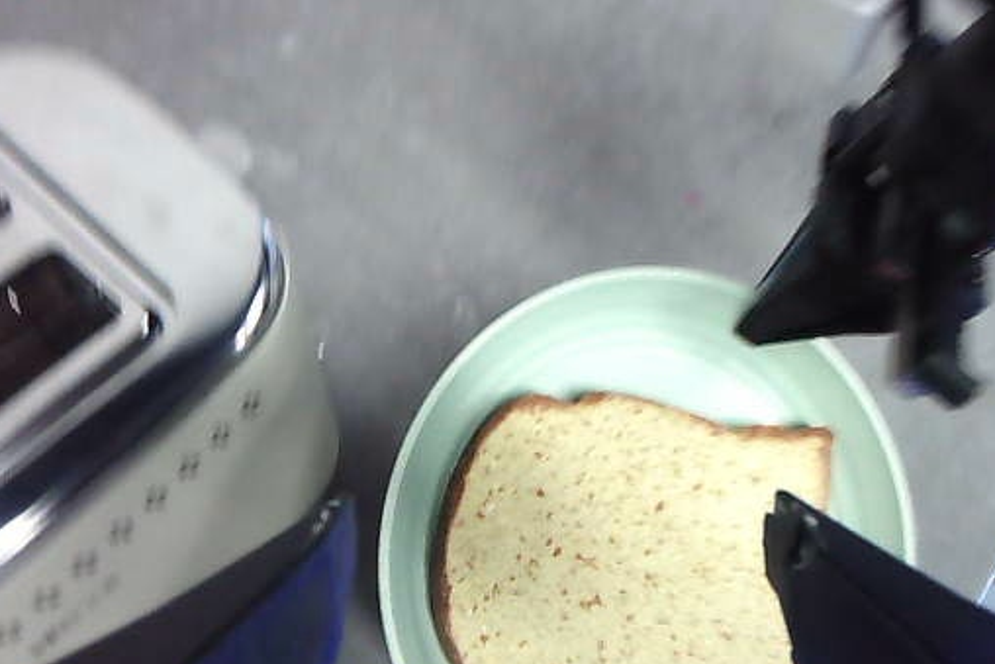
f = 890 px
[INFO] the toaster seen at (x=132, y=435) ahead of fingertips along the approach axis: 11.8 cm
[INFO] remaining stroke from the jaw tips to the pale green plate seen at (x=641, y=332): 30.6 cm
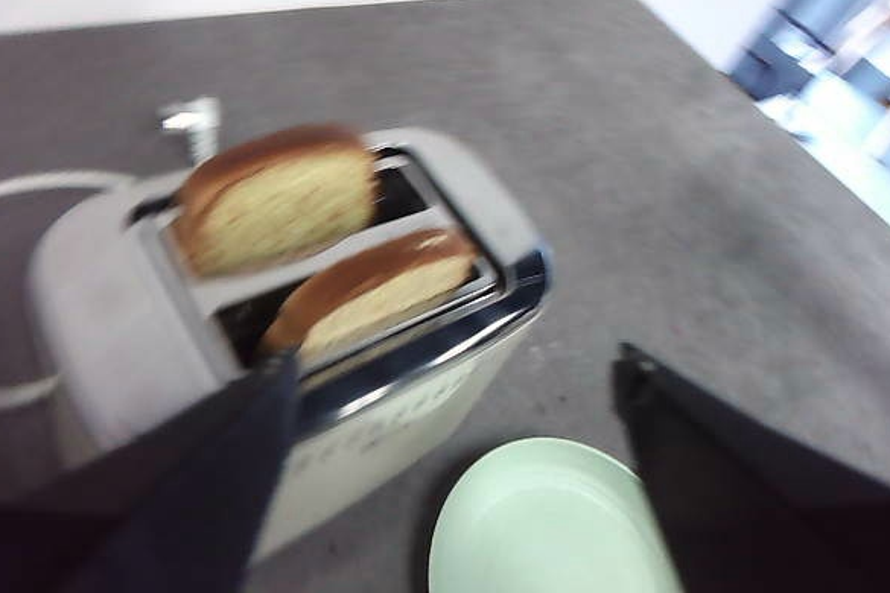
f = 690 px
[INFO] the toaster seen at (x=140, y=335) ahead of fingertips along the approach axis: 14.6 cm
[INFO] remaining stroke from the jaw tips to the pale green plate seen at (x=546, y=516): 26.9 cm
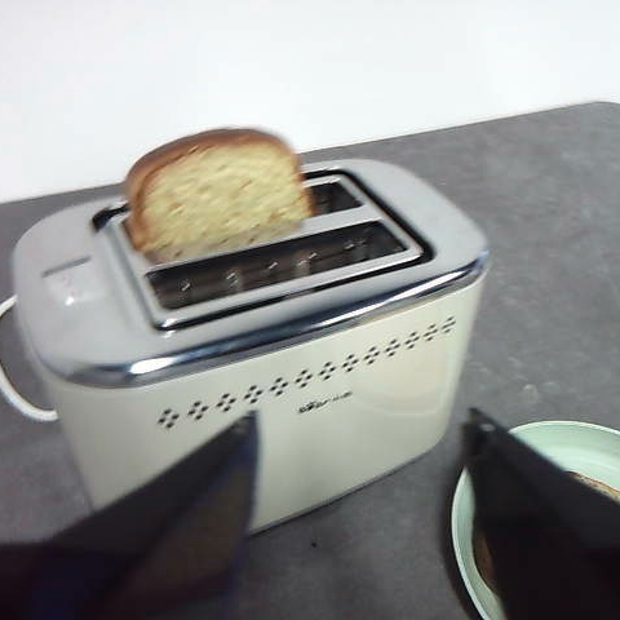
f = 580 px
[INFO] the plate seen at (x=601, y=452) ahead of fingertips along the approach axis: 26.3 cm
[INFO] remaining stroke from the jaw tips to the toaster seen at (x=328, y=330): 14.7 cm
